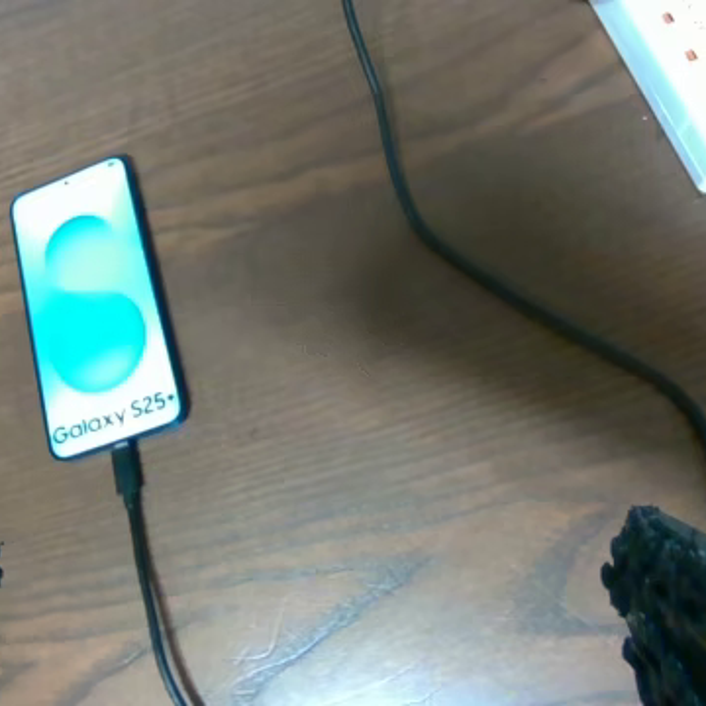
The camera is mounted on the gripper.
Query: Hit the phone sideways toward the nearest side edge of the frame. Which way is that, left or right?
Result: left
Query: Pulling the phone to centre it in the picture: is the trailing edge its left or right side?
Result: left
